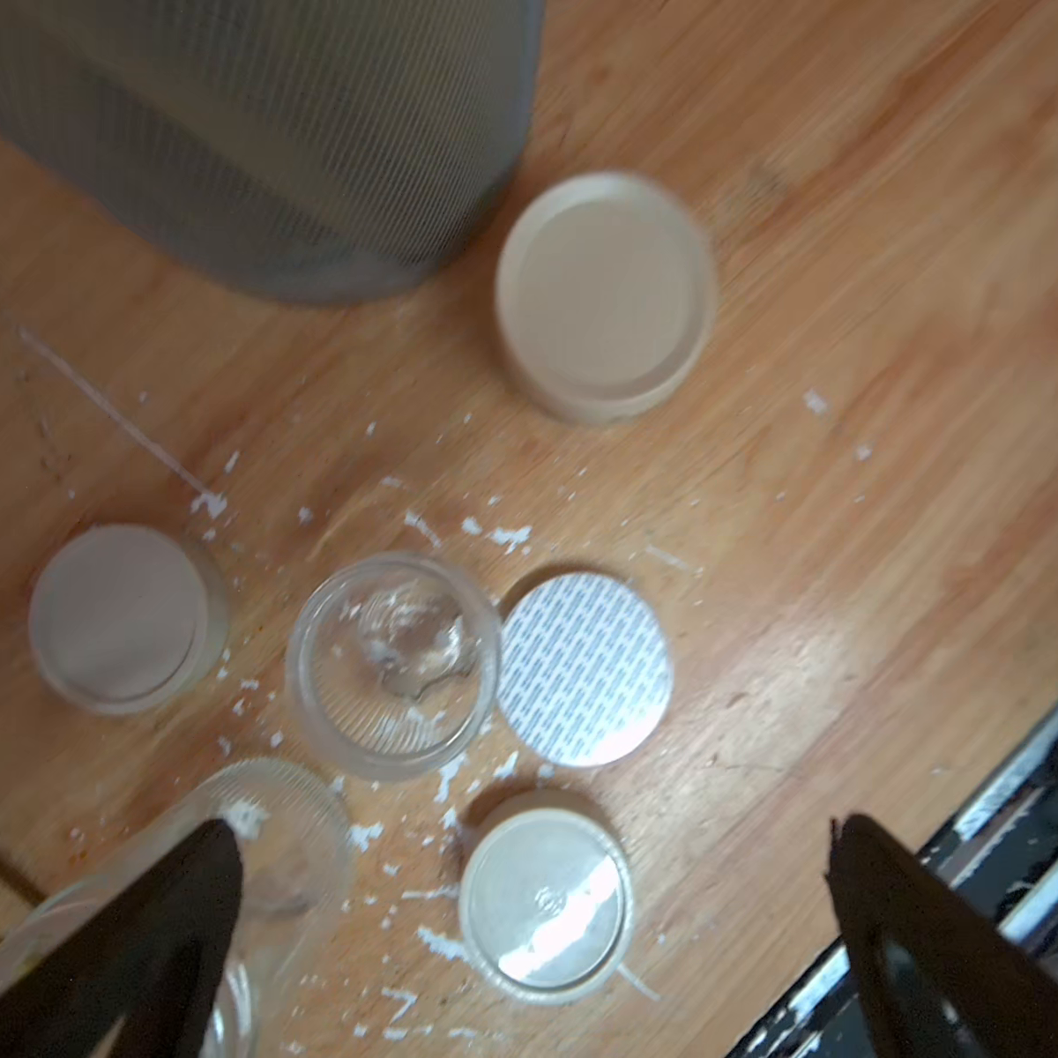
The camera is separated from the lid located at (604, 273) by 21.5 cm.
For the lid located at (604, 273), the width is 8.0 cm.
